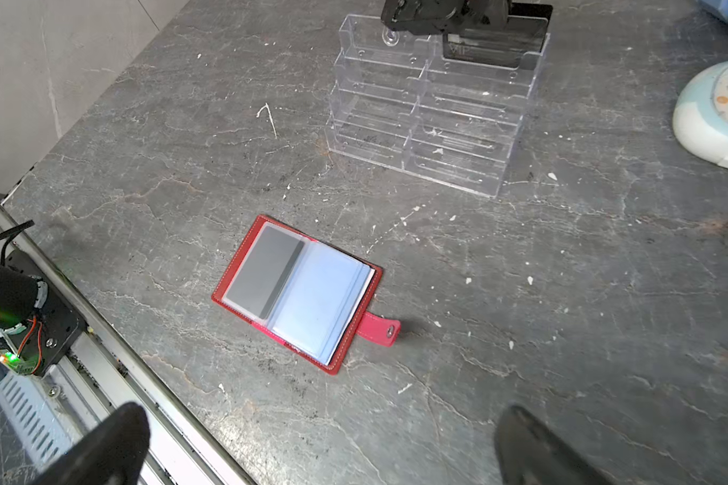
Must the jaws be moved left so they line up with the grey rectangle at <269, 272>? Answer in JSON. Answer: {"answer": true}
